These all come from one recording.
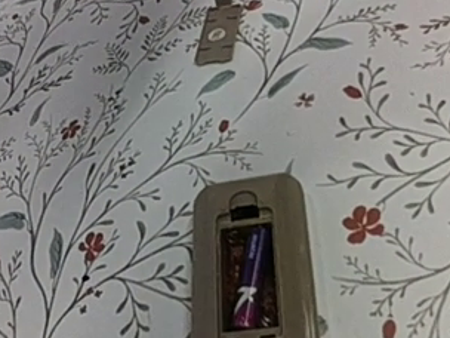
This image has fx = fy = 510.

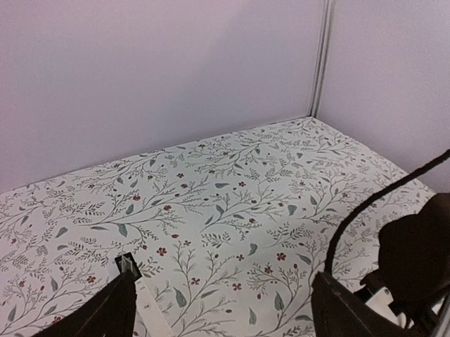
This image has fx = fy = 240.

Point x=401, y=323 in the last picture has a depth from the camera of 0.149 m.
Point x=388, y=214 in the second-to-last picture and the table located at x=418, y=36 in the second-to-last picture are 0.122 m apart.
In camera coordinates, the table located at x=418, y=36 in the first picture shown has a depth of 0.272 m.
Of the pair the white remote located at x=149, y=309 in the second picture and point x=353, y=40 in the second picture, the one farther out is point x=353, y=40 in the second picture.
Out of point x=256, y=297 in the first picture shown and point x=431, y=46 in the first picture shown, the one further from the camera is point x=431, y=46 in the first picture shown.
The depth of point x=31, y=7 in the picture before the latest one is 0.418 m.
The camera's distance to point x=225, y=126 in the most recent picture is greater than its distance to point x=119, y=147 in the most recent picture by 0.151 m.
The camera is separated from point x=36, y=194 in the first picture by 0.278 m.
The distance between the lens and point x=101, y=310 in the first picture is 0.222 m.
